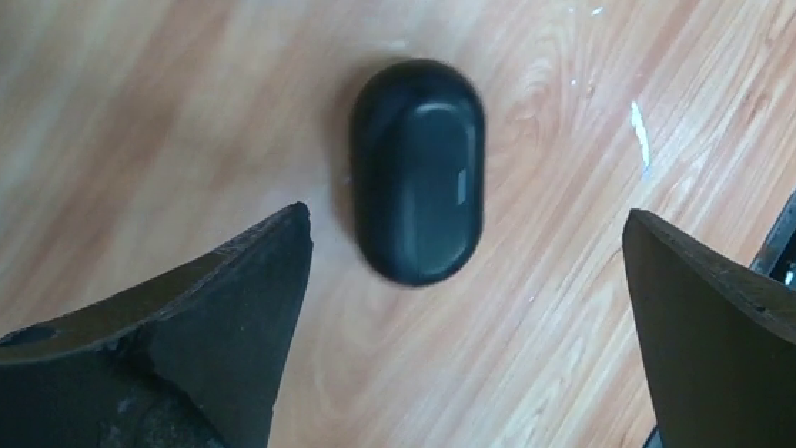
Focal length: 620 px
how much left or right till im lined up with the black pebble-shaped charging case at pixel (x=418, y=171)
Left 1.3 centimetres
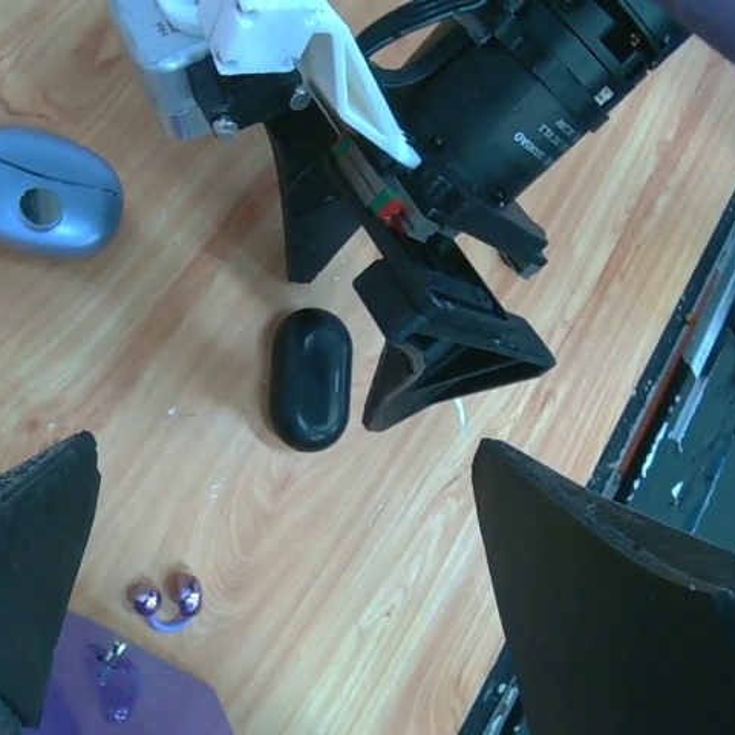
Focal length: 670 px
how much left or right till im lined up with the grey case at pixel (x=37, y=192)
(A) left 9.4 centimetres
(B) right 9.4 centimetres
A
